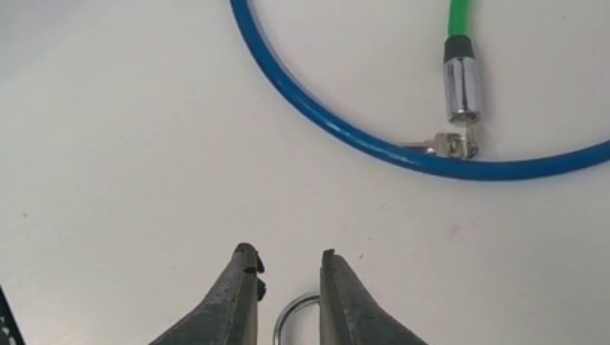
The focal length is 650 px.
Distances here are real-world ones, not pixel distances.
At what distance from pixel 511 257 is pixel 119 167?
253 mm

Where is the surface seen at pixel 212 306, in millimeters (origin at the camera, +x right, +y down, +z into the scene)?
(-15, 22, 105)

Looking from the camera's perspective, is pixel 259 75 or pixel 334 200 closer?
pixel 334 200

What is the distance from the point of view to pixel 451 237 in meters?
0.39

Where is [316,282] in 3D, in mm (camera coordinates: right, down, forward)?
(7, 66, 386)

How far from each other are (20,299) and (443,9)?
13.31 inches

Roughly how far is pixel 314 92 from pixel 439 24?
0.10 metres

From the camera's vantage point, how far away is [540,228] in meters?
0.39

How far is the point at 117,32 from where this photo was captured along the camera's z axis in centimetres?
46.4

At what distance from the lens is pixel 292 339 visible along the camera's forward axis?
37.2 cm

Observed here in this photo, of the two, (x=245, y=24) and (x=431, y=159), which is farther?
(x=245, y=24)

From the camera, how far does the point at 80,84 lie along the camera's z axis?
45.0 cm

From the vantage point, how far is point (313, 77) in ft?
1.45

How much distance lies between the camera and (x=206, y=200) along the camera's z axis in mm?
411

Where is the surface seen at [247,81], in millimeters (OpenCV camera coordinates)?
(-39, -62, 442)

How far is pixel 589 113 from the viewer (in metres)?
0.42

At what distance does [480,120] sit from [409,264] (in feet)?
0.35

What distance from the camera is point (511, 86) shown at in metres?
0.43

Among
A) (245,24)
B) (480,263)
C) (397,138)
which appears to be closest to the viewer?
(480,263)

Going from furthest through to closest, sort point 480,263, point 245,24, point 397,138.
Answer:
1. point 245,24
2. point 397,138
3. point 480,263

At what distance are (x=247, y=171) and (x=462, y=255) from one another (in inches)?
5.64

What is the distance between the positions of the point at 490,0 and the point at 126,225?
0.29 m

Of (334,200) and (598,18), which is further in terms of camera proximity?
(598,18)
